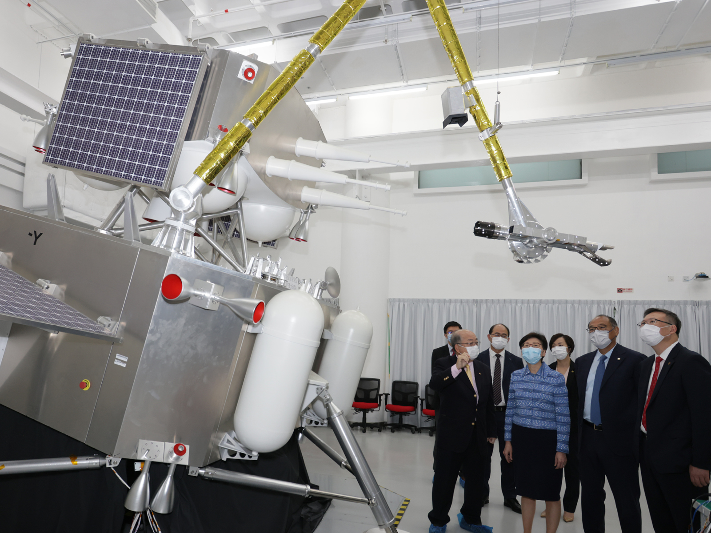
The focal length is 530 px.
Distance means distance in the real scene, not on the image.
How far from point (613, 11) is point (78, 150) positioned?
7147 mm

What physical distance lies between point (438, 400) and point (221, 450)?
249 centimetres

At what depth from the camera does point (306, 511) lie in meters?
4.95

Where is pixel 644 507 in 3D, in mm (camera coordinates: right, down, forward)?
(3323, 2792, 6425)

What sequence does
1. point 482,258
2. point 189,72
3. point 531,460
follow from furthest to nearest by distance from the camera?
point 482,258 > point 531,460 > point 189,72

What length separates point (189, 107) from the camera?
347 cm

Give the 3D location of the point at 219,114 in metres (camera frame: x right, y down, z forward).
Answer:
(-0.94, -1.05, 3.56)

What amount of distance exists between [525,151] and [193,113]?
8169mm

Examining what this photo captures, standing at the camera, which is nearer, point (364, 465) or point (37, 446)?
point (37, 446)

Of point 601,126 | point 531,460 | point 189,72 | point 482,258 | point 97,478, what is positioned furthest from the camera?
point 482,258

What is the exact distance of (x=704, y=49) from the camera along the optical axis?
28.0 ft

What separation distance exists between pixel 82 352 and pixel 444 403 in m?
3.28

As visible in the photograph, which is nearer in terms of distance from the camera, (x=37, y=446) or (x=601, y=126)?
(x=37, y=446)

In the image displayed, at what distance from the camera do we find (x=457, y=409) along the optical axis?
15.9 ft

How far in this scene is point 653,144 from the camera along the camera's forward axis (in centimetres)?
995

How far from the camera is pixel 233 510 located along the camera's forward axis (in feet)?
11.3

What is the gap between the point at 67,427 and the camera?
2636 millimetres

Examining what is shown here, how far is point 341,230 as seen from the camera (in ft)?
43.5

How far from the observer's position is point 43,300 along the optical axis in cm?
244

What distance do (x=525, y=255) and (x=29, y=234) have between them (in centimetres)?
528

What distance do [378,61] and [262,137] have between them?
16.6ft

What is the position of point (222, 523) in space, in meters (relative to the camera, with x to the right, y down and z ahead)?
(-0.87, 1.68, 3.38)
